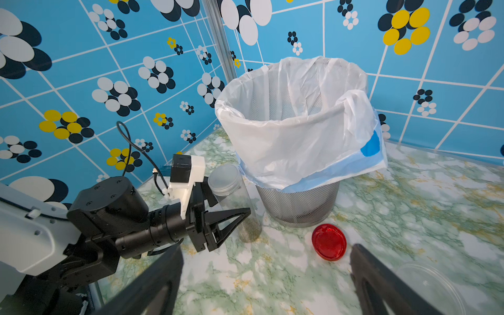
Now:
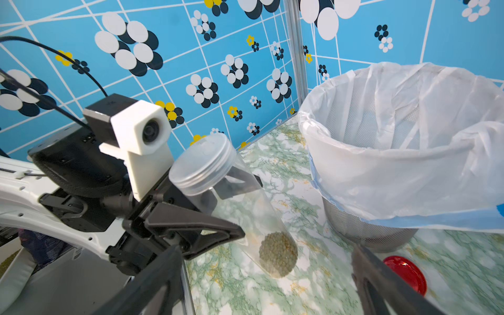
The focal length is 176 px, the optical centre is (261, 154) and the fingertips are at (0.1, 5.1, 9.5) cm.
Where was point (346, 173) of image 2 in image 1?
[259, 149]
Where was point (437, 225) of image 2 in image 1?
[332, 178]
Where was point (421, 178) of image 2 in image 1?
[316, 142]
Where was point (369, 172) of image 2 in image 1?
[276, 143]
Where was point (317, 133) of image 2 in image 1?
[229, 116]
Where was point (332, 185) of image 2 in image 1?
[253, 166]
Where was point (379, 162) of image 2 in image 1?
[281, 132]
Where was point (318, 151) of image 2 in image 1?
[234, 134]
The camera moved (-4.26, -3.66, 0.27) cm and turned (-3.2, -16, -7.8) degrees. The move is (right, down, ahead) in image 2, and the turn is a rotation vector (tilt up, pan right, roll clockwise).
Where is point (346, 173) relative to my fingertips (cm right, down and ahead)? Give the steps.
Same point in image 1: (259, 149)
Lens distortion: small
Corrected for the turn = (259, 149) rotated by (3.2, 16, 7.8) degrees = (311, 142)
Disparity in x = 311 - 346 = -35 px
Pixels from centre = 311 - 261 = 50 px
Depth = (focal length · move right - pixels from centre · move ahead) / disparity = (176 · (-4.26) - 50 · 0.27) / (-35) = (-749.76 - 13.5) / (-35) = -763.26 / (-35) = 21.8 cm
Right of the camera = (x - centre x) · depth / focal length = (346 - 261) · 21.8 / 176 = 10.5 cm
Down from the camera = (y - centre y) · depth / focal length = (173 - 154) · 21.8 / 176 = 2.4 cm
From the fingertips = (right, down, depth) - fingertips = (10.5, 2.4, 21.8) - (0.1, 5.1, 9.5) = (10.4, -2.7, 12.3) cm
Is that point where the fingertips would close? no
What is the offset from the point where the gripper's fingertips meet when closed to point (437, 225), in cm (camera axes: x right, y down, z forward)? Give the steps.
Same point in image 1: (332, 178)
Lens distortion: small
Corrected for the turn = (332, 178) rotated by (3.2, 16, 7.8) degrees = (393, 186)
Disparity in x = 393 - 437 = -44 px
Pixels from centre = 393 - 261 = 132 px
Depth = (focal length · move right - pixels from centre · move ahead) / disparity = (176 · (-4.26) - 132 · 0.27) / (-44) = (-749.76 - 35.64) / (-44) = -785.4 / (-44) = 17.8 cm
Right of the camera ≈ 17.8 cm
Down from the camera ≈ 6.8 cm
From the fingertips = (right, down, depth) - fingertips = (17.8, 6.8, 17.8) - (0.1, 5.1, 9.5) = (17.7, 1.7, 8.3) cm
Is that point where the fingertips would close? no
